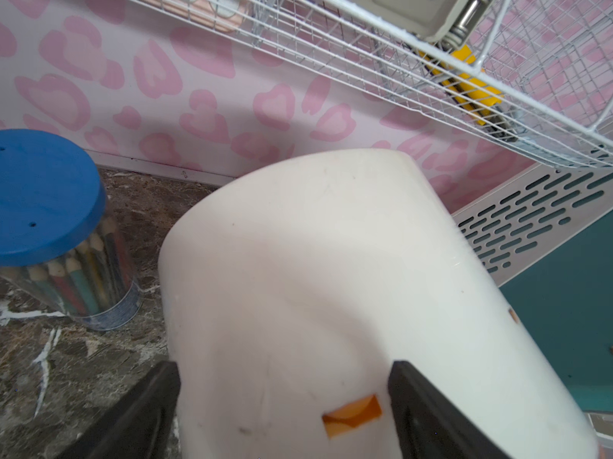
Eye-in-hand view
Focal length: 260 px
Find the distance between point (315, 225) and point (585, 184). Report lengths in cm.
34 centimetres
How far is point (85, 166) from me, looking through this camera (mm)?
125 millimetres
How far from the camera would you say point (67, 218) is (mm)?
114 millimetres
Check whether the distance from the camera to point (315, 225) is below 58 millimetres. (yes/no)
no
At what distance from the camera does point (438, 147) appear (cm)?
41 centimetres
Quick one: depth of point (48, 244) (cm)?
11 centimetres
